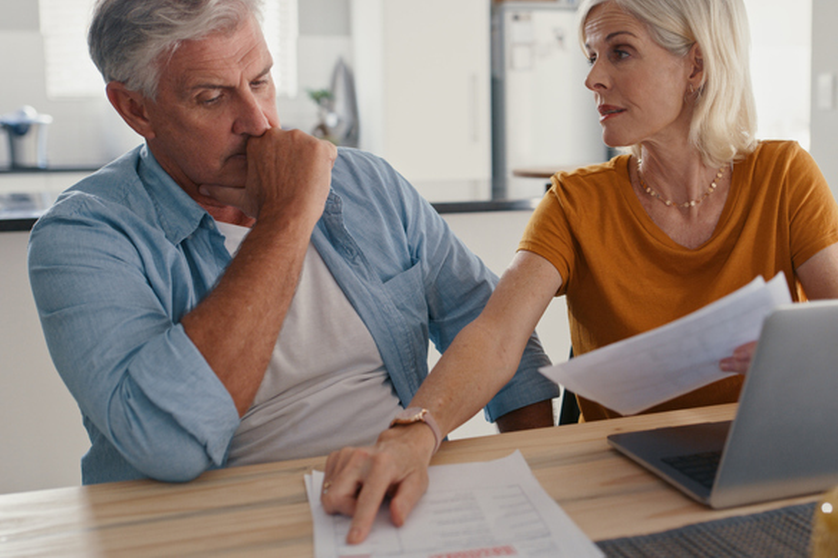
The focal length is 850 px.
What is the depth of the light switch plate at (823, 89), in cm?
336.9
